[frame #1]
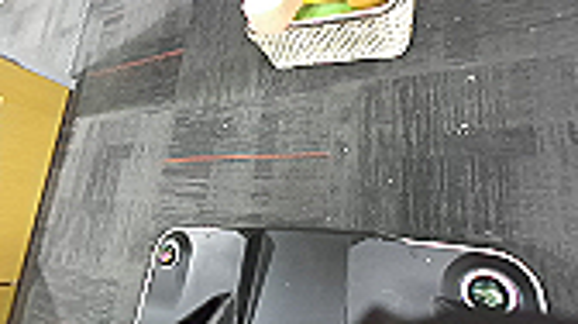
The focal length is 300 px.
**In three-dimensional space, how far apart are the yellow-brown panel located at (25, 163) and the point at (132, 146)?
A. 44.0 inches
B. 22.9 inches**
B

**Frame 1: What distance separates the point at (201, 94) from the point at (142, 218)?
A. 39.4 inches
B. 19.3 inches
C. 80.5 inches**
B

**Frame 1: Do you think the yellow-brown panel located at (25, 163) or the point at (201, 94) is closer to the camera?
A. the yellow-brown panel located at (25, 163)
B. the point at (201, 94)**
B

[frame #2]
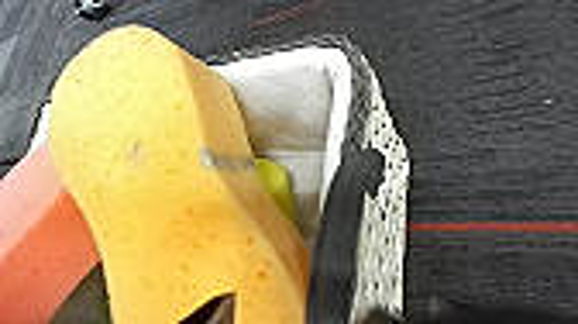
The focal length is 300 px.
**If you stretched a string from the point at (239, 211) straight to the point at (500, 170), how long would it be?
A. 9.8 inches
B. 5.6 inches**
A

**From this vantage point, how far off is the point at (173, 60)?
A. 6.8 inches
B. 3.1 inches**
A

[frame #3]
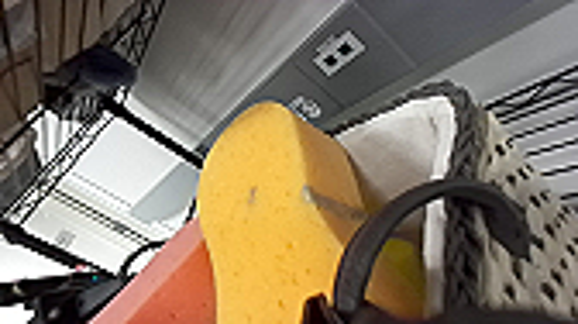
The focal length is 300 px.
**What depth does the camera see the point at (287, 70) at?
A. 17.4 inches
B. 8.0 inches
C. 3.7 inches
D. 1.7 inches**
A

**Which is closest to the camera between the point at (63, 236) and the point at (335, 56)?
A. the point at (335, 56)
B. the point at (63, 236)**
A

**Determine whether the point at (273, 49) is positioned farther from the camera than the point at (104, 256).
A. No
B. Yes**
A

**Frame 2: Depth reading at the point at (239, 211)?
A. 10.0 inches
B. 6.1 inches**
B

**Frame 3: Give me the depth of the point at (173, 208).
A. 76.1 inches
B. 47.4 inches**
B

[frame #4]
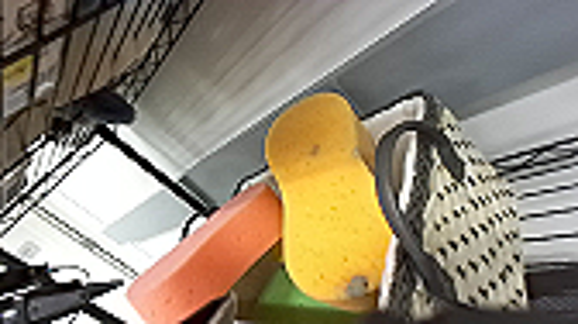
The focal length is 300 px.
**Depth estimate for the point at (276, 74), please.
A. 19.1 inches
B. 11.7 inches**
A

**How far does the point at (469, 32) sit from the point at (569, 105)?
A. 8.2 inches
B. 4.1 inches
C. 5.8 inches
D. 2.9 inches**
C

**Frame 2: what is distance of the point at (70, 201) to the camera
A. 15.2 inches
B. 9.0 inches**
B

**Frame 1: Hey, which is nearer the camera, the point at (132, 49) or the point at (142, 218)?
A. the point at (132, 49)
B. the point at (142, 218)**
B

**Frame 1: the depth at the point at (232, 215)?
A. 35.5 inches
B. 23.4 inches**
A

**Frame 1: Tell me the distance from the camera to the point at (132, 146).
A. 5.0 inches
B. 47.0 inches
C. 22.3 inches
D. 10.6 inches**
B

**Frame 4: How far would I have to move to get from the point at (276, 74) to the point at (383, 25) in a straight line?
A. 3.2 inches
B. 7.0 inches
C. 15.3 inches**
B

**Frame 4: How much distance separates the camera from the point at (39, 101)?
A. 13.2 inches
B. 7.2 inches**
A

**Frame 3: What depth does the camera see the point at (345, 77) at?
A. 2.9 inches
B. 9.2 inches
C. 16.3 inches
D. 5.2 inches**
C

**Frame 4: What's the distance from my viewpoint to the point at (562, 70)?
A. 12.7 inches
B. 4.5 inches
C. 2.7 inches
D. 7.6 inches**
A

